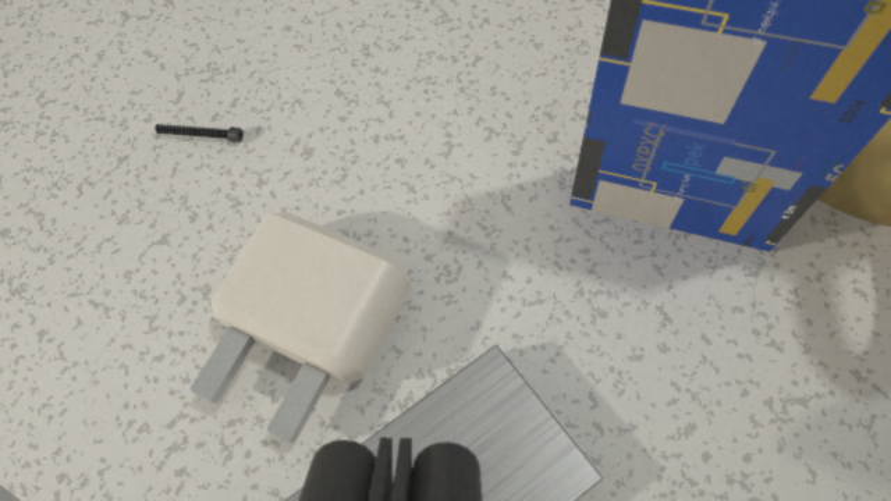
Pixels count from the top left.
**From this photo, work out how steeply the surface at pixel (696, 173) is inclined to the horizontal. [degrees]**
90

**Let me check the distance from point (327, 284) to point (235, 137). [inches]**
2.6

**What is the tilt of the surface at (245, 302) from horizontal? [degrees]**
0

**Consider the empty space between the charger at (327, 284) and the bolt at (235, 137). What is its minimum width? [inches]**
1.4

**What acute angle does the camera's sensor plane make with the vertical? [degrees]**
65

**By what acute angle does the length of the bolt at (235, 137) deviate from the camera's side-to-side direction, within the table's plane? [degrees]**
8

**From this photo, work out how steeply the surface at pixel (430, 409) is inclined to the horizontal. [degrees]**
0

